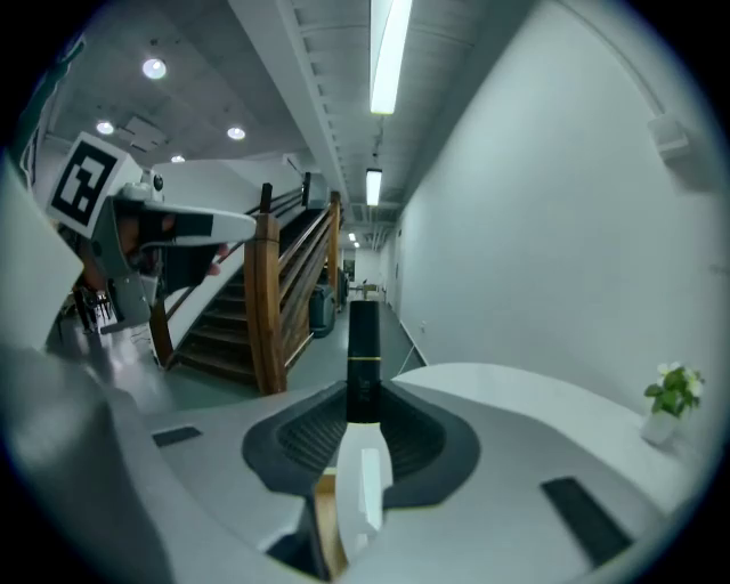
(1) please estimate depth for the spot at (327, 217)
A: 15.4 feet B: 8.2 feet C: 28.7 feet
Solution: B
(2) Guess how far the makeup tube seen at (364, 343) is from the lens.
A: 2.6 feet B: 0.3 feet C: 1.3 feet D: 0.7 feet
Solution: B
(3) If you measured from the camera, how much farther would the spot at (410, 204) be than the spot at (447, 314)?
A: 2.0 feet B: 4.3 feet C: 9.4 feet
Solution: B
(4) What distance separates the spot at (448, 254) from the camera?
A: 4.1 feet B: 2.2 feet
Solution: A
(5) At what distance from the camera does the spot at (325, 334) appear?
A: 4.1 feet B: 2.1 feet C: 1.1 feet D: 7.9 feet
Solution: D
